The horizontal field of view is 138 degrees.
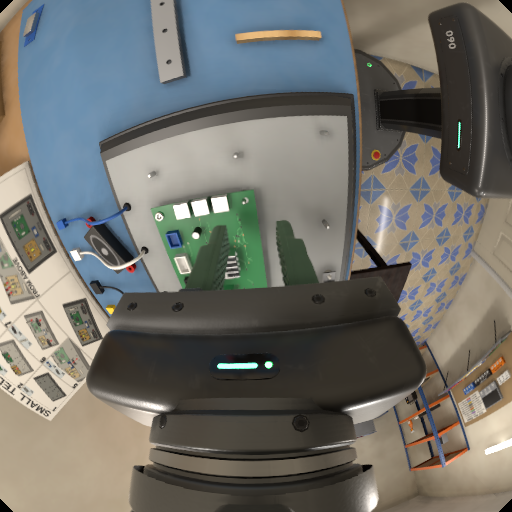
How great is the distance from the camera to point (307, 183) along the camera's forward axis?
7.28 inches

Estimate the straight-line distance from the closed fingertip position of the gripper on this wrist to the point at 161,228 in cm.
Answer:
9.7

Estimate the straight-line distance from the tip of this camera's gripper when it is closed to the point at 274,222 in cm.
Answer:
5.2

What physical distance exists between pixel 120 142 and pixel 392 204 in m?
1.394

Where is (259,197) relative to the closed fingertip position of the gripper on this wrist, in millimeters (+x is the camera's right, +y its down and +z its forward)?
(6, -37, 30)

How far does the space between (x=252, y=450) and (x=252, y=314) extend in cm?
4.4

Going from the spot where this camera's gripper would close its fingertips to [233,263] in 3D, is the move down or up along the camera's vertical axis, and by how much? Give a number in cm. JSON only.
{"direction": "down", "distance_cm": 2.4}

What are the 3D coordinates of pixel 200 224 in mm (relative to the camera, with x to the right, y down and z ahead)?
(-52, -30, 195)

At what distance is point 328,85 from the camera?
0.502 feet

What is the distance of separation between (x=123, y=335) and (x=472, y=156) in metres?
0.337

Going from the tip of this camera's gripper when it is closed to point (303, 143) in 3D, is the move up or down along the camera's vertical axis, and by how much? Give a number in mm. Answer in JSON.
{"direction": "up", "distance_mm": 81}

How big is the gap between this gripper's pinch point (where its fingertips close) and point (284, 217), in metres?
0.056

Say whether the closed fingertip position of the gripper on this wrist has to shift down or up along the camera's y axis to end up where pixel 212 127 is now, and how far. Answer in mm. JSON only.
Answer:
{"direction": "up", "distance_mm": 92}

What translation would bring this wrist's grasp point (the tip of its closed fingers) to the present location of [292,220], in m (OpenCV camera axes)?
(0.039, -0.018, 0.044)

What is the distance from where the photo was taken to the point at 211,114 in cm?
15.1

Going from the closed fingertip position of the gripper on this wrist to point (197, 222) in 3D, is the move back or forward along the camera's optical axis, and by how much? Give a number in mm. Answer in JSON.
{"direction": "forward", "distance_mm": 30}

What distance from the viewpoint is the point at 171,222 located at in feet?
0.631

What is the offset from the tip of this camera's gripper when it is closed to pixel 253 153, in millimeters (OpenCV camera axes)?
(1, -72, 6)

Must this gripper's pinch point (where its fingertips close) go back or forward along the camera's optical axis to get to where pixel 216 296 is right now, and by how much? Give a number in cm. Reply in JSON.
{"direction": "back", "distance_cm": 8.7}

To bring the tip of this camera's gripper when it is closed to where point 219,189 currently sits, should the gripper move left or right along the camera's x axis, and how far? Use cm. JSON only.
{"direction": "left", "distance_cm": 3.1}
